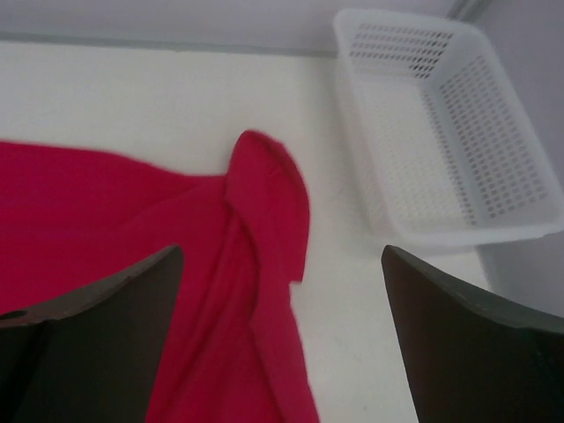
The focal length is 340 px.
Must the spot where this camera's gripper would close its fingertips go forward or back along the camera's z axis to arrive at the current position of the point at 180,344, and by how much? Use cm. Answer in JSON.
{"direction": "forward", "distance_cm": 21.5}

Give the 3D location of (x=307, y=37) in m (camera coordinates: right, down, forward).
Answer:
(0.041, -0.298, 0.570)

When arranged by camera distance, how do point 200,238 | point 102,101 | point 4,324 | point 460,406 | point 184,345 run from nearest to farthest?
point 4,324
point 460,406
point 184,345
point 200,238
point 102,101

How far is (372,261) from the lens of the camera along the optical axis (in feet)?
1.49

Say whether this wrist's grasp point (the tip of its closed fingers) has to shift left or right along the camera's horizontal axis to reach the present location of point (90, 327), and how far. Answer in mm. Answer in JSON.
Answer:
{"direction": "left", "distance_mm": 44}

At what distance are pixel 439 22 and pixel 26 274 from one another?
0.66 metres

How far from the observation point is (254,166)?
445 millimetres

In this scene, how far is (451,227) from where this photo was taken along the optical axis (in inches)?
19.77

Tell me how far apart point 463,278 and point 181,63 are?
518 mm

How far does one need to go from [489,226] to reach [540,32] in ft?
0.90

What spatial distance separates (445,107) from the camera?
1.955 feet

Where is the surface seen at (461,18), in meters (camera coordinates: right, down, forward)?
(0.300, -0.333, 0.572)

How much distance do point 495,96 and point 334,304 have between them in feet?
1.33

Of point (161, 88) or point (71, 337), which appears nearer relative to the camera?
point (71, 337)

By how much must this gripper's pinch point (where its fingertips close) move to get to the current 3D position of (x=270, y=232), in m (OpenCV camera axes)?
(-0.013, 0.002, 0.270)

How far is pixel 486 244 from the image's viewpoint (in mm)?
515

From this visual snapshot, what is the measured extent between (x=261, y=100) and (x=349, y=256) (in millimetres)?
269

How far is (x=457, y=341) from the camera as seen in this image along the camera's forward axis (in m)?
0.09

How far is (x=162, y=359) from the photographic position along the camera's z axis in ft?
1.17

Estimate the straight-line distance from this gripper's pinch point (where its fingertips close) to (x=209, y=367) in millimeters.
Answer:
265

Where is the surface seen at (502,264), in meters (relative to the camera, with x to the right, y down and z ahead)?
(0.331, 0.074, 0.514)

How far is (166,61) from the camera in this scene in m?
0.51

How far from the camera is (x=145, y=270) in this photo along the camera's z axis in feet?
0.37

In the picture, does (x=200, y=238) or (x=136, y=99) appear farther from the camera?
(x=136, y=99)

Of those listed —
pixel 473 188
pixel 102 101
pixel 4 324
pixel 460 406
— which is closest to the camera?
pixel 4 324

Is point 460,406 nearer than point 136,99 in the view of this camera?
Yes
